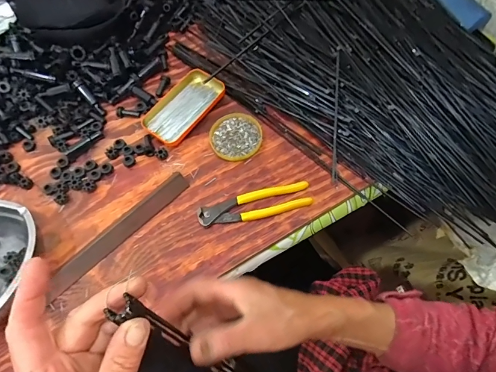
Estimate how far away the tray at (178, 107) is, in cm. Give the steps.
Opposite edges: (213, 77), (156, 137)
Physical size across the line of sight: about 14.0 cm
Size in pixels = sqrt((213 - 156)^2 + (137 - 77)^2) = 83 px
Focal length: about 350 px
Depth = focal length * physical size / size in pixels = 350 * 14.0 / 83 = 59.0 cm
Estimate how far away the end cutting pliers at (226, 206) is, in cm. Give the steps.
Opposite edges: (199, 223), (307, 181)
Physical size across the line of sight: about 16.8 cm
Size in pixels = sqrt((307 - 199)^2 + (223 - 181)^2) = 116 px
Depth = focal length * physical size / size in pixels = 350 * 16.8 / 116 = 50.7 cm
